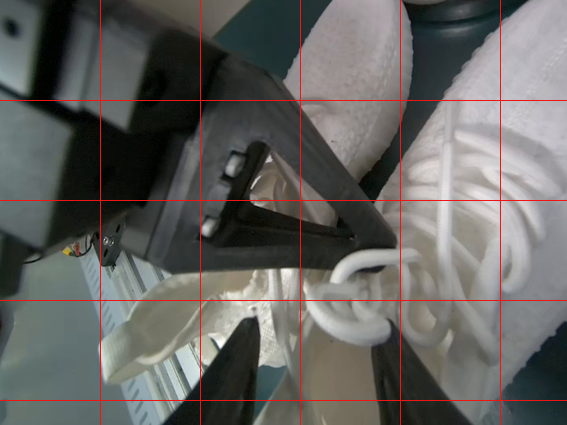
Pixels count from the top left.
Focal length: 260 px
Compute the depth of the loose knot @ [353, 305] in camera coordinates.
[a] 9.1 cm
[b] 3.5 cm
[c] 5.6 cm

a

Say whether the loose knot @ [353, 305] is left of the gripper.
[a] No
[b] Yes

a

